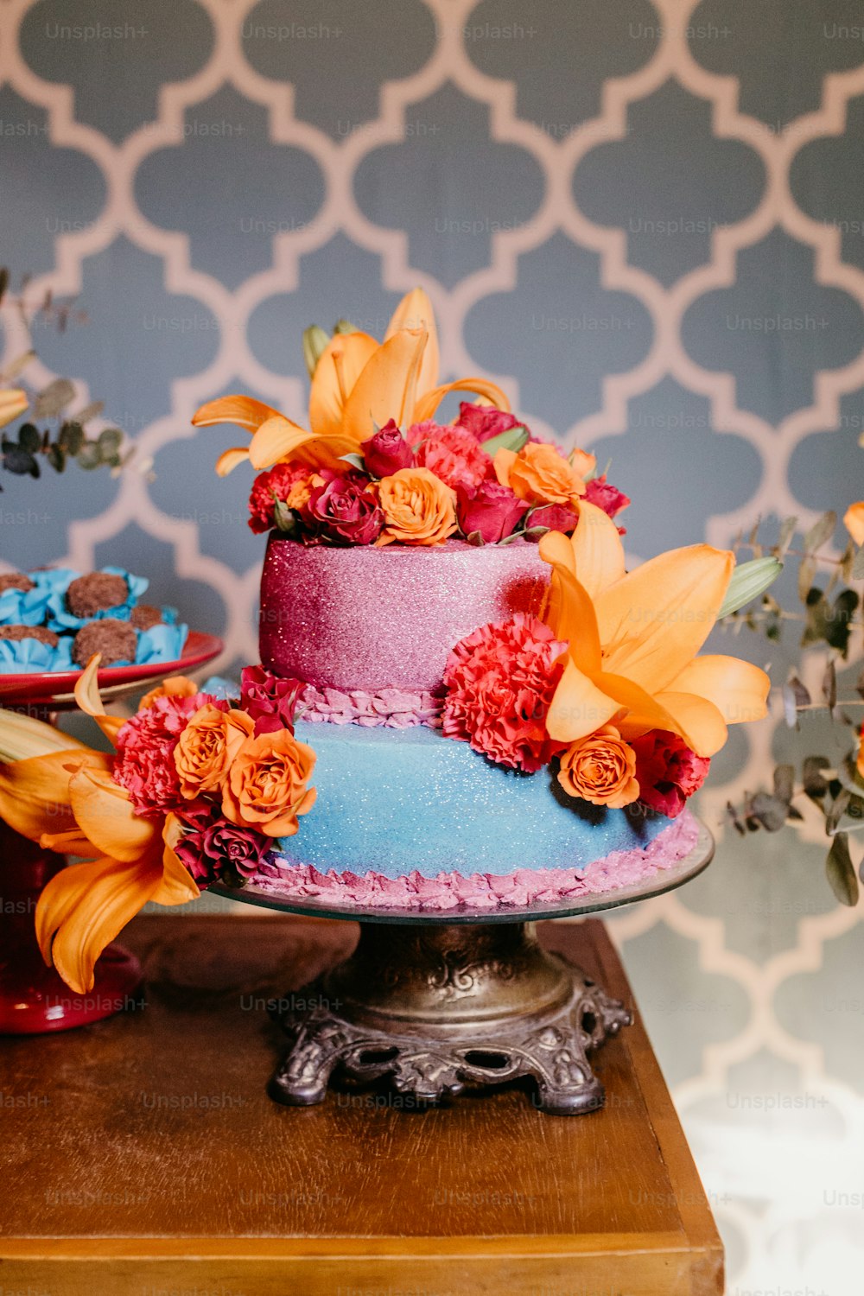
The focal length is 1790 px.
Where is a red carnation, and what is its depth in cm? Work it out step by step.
Location: (505, 691)
Endpoints: (501, 764), (517, 612)
Size in pixels = √((517 − 501)² + (764 − 612)²) = 153 px
Actual size ≈ 7.8 cm
Depth = focal length × actual size ÷ size in pixels = 1790 × 7.8 ÷ 153 = 91.3 cm
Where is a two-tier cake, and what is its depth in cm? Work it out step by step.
Location: (470, 643)
Endpoints: (315, 332), (594, 886)
Size in pixels = √((594 − 315)² + (886 − 332)²) = 620 px
Actual size ≈ 32.8 cm
Depth = focal length × actual size ÷ size in pixels = 1790 × 32.8 ÷ 620 = 94.7 cm
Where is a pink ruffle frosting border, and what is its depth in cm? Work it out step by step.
Location: (482, 884)
Endpoints: (253, 884), (692, 849)
Size in pixels = √((692 − 253)² + (884 − 849)²) = 440 px
Actual size ≈ 22.9 cm
Depth = focal length × actual size ÷ size in pixels = 1790 × 22.9 ÷ 440 = 93.2 cm
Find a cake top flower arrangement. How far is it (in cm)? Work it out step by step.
Location: (403, 453)
Endpoints: (197, 414), (625, 495)
Size in pixels = √((625 − 197)² + (495 − 414)²) = 436 px
Actual size ≈ 23.7 cm
Depth = focal length × actual size ÷ size in pixels = 1790 × 23.7 ÷ 436 = 97.3 cm
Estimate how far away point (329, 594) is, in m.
0.96
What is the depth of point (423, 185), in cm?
133.3
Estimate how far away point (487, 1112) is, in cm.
100.1
